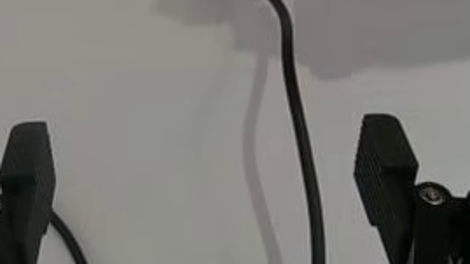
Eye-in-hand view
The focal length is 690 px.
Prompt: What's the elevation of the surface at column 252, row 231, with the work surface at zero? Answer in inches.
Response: 0.0 inches

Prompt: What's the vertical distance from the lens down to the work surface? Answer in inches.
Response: 10.6 inches

